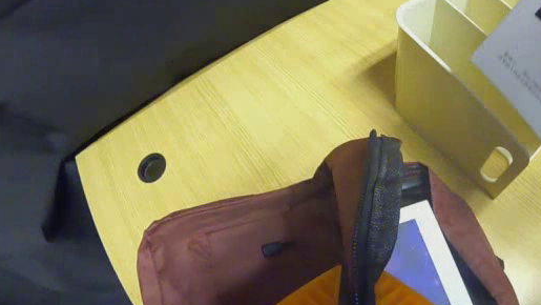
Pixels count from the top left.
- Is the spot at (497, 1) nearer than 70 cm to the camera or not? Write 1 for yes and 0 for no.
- 1
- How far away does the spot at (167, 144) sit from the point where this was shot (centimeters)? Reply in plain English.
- From where the picture was taken, the spot at (167, 144) is about 56.0 cm away.
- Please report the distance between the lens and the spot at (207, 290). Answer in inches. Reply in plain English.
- Measured from the camera, the spot at (207, 290) is 13.2 in away.
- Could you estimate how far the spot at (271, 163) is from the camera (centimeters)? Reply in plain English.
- The z-distance from the camera to the spot at (271, 163) is 49.6 cm.
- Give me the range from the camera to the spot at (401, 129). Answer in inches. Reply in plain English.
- The estimated depth of the spot at (401, 129) from the camera is 18.6 in.
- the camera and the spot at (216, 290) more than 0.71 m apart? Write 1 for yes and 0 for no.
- 0
